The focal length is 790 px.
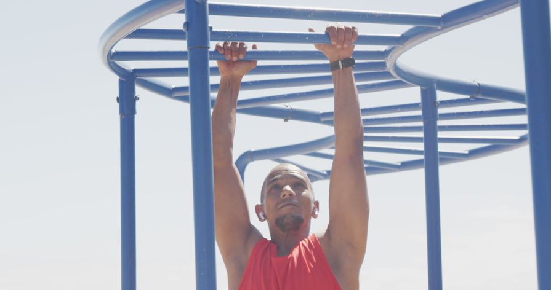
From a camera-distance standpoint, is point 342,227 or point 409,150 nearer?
point 342,227

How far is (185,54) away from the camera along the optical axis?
7.87 m

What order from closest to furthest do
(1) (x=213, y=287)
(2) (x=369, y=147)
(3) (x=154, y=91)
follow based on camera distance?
1. (1) (x=213, y=287)
2. (3) (x=154, y=91)
3. (2) (x=369, y=147)

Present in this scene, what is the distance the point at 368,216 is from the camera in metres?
5.79

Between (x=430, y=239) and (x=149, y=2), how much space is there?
13.5ft

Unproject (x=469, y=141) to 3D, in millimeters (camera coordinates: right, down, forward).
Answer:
(2905, -51, 11890)

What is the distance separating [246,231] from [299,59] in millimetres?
2179

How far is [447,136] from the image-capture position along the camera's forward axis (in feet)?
39.4

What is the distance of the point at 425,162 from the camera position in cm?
888

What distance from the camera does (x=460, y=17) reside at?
7.39m

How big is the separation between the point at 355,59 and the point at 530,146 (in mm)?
4219

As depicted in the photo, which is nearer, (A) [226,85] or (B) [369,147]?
(A) [226,85]

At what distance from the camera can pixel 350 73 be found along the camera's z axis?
606cm

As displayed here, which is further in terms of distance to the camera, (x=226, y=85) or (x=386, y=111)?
(x=386, y=111)

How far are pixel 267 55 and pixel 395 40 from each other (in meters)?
1.35

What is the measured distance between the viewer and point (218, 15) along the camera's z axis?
660 cm

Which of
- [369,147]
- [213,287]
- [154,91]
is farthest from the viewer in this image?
[369,147]

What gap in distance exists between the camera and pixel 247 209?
6459mm

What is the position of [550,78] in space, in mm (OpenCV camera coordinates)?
(1484, -361, 4291)

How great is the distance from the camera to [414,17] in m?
7.12

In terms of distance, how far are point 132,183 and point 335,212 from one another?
2799mm

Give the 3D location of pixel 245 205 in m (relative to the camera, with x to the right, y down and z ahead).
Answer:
(-0.24, 0.49, 6.46)

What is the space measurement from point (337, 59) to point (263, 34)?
122 cm
